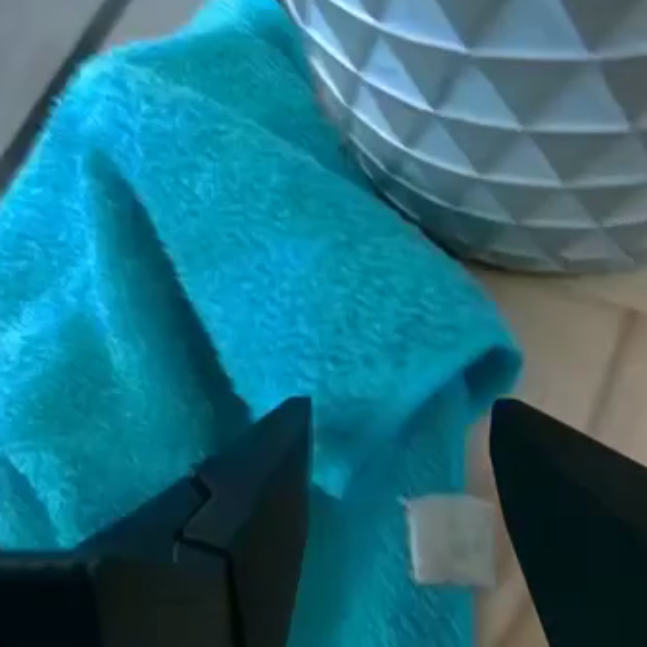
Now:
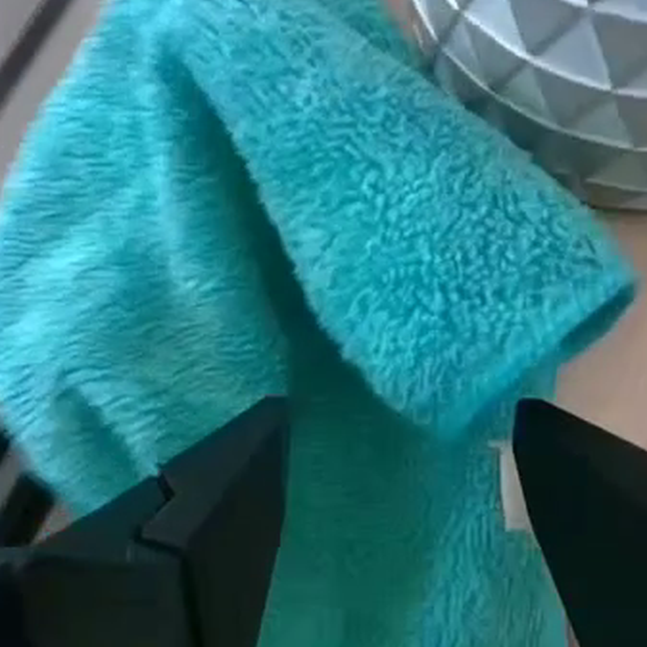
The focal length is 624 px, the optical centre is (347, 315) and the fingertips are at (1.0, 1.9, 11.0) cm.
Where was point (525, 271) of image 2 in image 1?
[390, 339]
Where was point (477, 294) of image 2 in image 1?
[348, 362]
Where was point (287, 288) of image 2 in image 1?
[206, 358]
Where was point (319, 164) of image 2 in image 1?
[216, 247]
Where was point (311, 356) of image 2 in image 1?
[227, 417]
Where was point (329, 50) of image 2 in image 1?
[229, 145]
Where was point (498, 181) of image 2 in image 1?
[372, 258]
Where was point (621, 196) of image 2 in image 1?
[523, 261]
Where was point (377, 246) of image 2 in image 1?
[263, 320]
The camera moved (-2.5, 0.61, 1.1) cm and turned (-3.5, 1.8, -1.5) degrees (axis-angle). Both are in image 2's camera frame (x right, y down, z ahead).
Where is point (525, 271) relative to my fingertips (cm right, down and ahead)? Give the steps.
In image 1: (390, 339)
Lens distortion: small
Without the rotation = (390, 339) rotated by (3.5, -1.8, 1.5) degrees = (370, 302)
Parallax in x = 370 - 525 = -155 px
Pixels from centre = 370 - 347 = 23 px
Depth = (focal length · move right - pixels from centre · move ahead) / parallax = (624 · (-2.5) - 23 · 1.1) / (-155) = (-1560 - 25.3) / (-155) = -1585.3 / (-155) = 10.2 cm
Right of the camera = (x - centre x) · depth / focal length = (525 - 347) · 10.2 / 624 = 2.9 cm
Down from the camera = (y - centre y) · depth / focal length = (271 - 315) · 10.2 / 624 = -0.7 cm
From the fingertips = (right, down, depth) - fingertips = (2.9, -0.7, 10.2) - (1.0, 1.9, 11.0) = (1.9, -2.6, -0.8) cm
Between the fingers? no
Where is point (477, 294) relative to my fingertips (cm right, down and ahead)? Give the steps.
In image 1: (348, 362)
Lens distortion: small
Without the rotation = (348, 362) rotated by (3.5, -1.8, 1.5) degrees = (328, 324)
Parallax in x = 328 - 477 = -149 px
Pixels from centre = 328 - 347 = -19 px
Depth = (focal length · move right - pixels from centre · move ahead) / parallax = (624 · (-2.5) - (-19) · 1.1) / (-149) = (-1560 - (-20.9)) / (-149) = -1539.1 / (-149) = 10.3 cm
Right of the camera = (x - centre x) · depth / focal length = (477 - 347) · 10.3 / 624 = 2.1 cm
Down from the camera = (y - centre y) · depth / focal length = (294 - 315) · 10.3 / 624 = -0.3 cm
From the fingertips = (right, down, depth) - fingertips = (2.1, -0.3, 10.3) - (1.0, 1.9, 11.0) = (1.1, -2.2, -0.7) cm
Between the fingers? no
